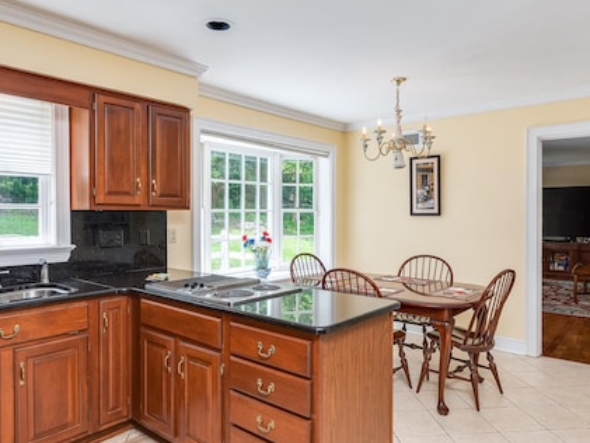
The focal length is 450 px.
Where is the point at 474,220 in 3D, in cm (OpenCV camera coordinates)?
(175, -1, 440)

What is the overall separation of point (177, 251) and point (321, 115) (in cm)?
225

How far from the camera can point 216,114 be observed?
12.6 ft

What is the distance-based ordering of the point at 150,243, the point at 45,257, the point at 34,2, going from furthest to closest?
the point at 150,243 → the point at 45,257 → the point at 34,2

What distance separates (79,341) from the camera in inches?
94.2

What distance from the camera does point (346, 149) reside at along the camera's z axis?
5.37 m

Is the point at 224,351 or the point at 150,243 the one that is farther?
the point at 150,243

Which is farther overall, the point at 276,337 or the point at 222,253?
the point at 222,253

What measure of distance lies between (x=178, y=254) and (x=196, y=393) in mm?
1512

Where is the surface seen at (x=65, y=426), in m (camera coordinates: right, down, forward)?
(-1.19, 1.06, 2.34)

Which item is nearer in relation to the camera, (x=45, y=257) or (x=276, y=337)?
(x=276, y=337)

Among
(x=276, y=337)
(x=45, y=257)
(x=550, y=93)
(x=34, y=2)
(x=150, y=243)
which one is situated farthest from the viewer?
(x=550, y=93)

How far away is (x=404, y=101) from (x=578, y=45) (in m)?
1.61

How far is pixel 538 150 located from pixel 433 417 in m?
2.61

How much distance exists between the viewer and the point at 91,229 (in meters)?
2.99

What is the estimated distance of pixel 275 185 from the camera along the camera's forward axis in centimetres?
474

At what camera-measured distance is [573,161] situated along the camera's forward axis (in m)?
8.56

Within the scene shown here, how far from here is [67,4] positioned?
7.67 ft

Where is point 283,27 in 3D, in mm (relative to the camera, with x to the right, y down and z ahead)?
(-64, -1108, 2569)

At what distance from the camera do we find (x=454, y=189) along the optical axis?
14.9 feet

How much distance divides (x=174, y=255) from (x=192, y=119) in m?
1.08

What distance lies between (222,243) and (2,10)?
7.99 feet

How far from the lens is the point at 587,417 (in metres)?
2.89
